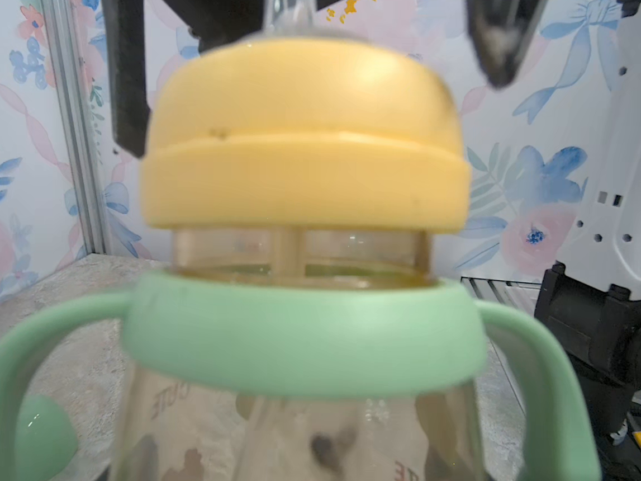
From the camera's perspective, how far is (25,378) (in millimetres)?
60

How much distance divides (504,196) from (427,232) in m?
0.61

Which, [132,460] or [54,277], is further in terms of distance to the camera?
[54,277]

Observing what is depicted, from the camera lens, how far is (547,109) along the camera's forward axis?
0.56 meters

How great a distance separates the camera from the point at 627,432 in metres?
0.36

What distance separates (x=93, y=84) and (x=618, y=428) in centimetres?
86.3

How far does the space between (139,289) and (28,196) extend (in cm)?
74.1

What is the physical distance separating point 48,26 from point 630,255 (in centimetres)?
83.8

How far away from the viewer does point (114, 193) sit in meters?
0.73

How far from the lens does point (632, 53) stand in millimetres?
270

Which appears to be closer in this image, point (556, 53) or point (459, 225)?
point (459, 225)

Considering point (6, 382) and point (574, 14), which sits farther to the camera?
point (574, 14)

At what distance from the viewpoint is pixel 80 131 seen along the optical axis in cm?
68.4

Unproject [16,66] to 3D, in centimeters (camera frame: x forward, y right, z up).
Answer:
(56.7, -49.2, 26.3)

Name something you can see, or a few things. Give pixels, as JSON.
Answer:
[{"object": "small clear amber-tinted bottle", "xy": [300, 462]}, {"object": "yellow ring", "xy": [303, 144]}, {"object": "mint-green two-handled collar", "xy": [303, 336]}]

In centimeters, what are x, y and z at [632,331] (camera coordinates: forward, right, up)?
(30.3, 23.6, -6.4)

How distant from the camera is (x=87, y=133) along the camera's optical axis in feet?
2.27

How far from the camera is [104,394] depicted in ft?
1.25
